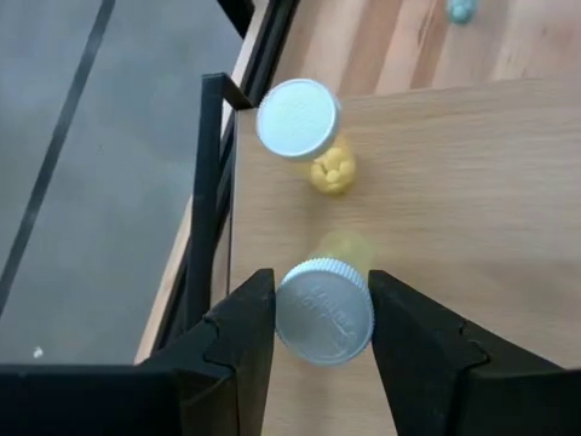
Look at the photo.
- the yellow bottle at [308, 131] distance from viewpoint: 12.3 cm
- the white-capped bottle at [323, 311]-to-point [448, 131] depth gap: 6.5 cm
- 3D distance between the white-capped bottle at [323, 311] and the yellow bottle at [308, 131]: 5.7 cm
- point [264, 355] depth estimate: 8.1 cm
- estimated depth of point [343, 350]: 9.5 cm
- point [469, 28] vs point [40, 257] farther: point [40, 257]
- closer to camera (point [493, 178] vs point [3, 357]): point [493, 178]
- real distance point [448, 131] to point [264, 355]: 12.4 cm
